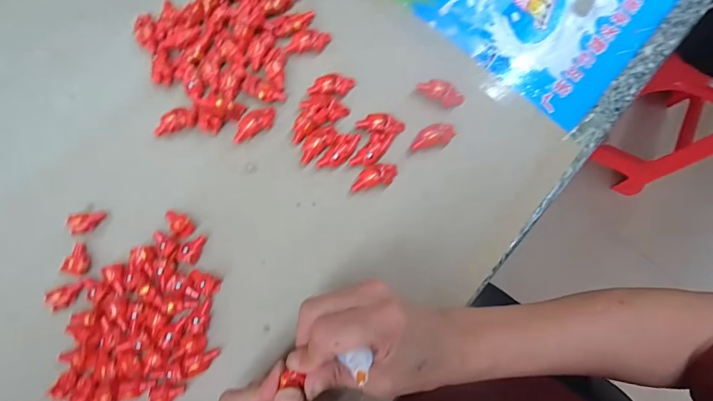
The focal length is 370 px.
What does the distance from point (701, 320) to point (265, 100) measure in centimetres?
37.6

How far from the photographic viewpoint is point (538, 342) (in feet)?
0.869

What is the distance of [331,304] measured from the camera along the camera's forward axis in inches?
9.30

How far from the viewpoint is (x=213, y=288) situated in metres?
0.293

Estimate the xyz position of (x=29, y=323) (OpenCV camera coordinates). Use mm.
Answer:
(-428, 161, 485)

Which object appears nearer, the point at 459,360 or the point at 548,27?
the point at 459,360

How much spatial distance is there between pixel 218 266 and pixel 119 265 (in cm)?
7.6

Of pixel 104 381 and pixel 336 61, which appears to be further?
pixel 336 61

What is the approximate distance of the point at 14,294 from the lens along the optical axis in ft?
1.534

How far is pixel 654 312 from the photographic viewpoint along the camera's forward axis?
278 mm

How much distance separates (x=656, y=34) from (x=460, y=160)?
0.240m

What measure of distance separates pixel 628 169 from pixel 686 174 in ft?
1.598

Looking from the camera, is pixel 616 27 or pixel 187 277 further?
pixel 616 27

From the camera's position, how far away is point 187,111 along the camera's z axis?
1.039 ft

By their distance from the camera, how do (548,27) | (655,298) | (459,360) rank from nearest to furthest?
(459,360) → (655,298) → (548,27)

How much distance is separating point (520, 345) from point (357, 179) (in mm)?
174

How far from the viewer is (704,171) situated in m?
1.248

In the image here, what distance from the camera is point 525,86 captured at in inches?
13.48

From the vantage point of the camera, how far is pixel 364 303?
23.2cm

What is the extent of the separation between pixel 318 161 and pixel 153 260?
6.11 inches

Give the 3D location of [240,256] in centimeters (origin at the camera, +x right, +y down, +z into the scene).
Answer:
(-9.7, 4.7, 30.8)

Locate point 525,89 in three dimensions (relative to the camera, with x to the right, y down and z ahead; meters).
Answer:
(0.156, -0.103, 0.342)

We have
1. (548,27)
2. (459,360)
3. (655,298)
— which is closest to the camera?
(459,360)
